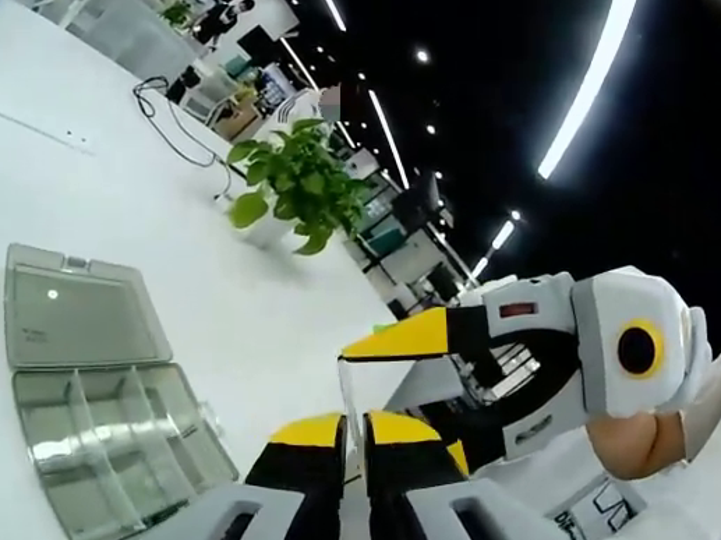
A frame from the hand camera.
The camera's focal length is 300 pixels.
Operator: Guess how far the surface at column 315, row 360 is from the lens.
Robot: about 54.6 cm
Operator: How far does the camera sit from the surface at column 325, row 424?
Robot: about 9.4 cm
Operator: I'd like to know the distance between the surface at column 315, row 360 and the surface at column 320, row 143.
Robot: about 48.7 cm
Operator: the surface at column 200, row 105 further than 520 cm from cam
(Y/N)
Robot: N
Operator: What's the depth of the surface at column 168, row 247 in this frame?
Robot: about 36.7 cm
